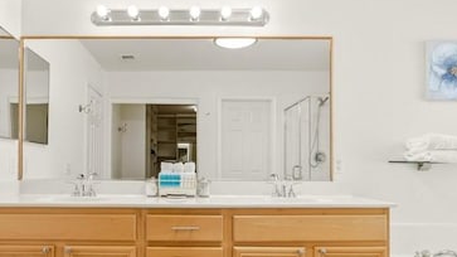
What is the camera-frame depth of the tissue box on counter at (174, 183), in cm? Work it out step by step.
Opposite edges: (157, 184), (196, 185)
Actual size across the view ≈ 22.4 cm
Size in pixels = √((196 - 157)² + (185 - 184)²) = 39 px
Focal length ≈ 470 px
Distance from the camera = focal length · actual size / size in pixels = 470 · 22.4 / 39 = 269.9 cm
